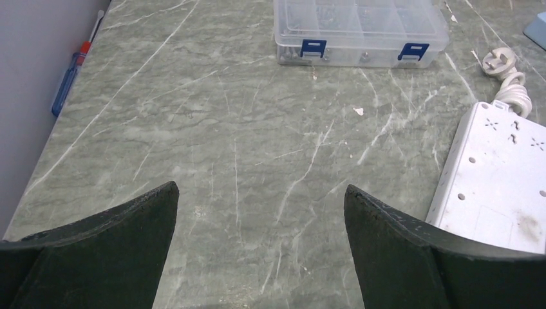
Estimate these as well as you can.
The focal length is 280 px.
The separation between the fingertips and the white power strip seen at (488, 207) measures 20 cm.
